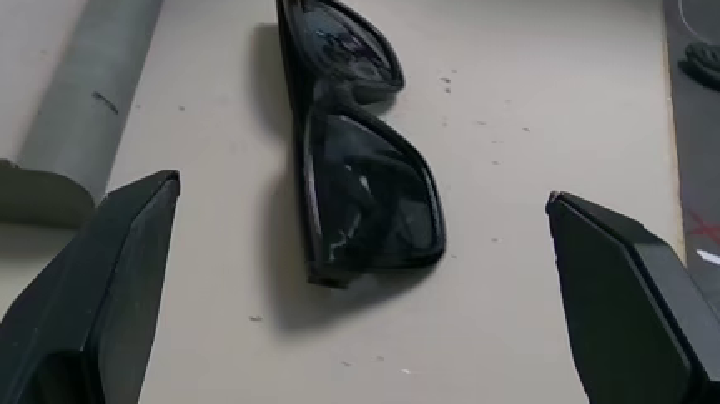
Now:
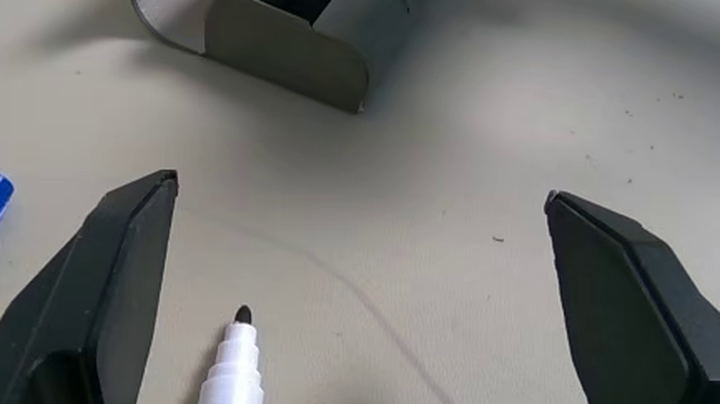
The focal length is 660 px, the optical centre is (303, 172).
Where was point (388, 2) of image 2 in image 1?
[92, 113]
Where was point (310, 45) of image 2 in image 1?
[21, 181]
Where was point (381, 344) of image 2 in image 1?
out of view
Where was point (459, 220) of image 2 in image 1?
[218, 310]
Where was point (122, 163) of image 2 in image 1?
out of view
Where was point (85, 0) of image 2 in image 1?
out of view
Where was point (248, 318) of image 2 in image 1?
out of view
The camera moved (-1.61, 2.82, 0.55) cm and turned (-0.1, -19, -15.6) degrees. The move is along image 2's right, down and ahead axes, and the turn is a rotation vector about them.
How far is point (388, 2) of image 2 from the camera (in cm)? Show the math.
Match in image 1: (92, 113)
Lens distortion: small
Corrected for the turn = (92, 113) rotated by (0.1, 19, 15.6) degrees = (338, 91)
Shift in y = 91 - 2 = 89 px
Pixels from centre = 91 - 172 = -81 px
Depth = (focal length * move down - pixels from centre * move ahead) / shift = (660 * 2.82 - (-81) * 0.55) / 89 = (1861.2 - (-44.55)) / 89 = 1905.75 / 89 = 21.4 cm
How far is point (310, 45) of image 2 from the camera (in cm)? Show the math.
Match in image 1: (21, 181)
Lens distortion: small
Corrected for the turn = (21, 181) rotated by (0.1, 19, 15.6) degrees = (260, 137)
Shift in y = 137 - 45 = 92 px
Pixels from centre = 137 - 172 = -35 px
Depth = (focal length * move down - pixels from centre * move ahead) / shift = (660 * 2.82 - (-35) * 0.55) / 92 = (1861.2 - (-19.25)) / 92 = 1880.45 / 92 = 20.4 cm
